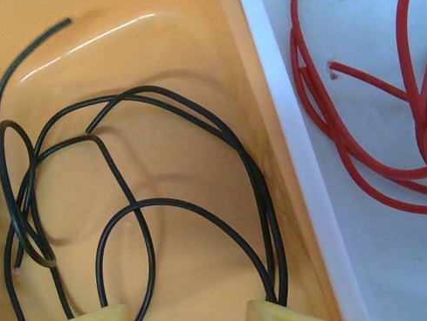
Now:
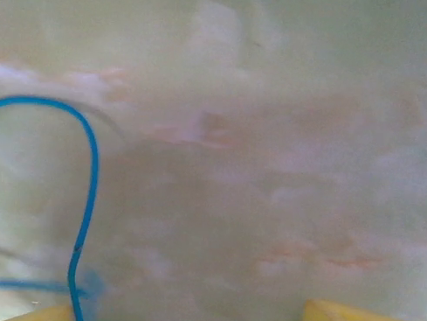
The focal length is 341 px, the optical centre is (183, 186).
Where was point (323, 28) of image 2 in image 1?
out of view
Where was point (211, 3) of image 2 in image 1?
out of view
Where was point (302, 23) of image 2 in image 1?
out of view
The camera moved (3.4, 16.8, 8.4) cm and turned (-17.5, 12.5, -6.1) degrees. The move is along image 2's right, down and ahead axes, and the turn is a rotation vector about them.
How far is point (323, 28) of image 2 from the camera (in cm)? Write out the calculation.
Match in image 1: out of view, so can't triangulate
Estimated depth ≈ 8.7 cm
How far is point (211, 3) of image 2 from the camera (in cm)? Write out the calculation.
Match in image 1: out of view, so can't triangulate
Estimated depth ≈ 8.8 cm
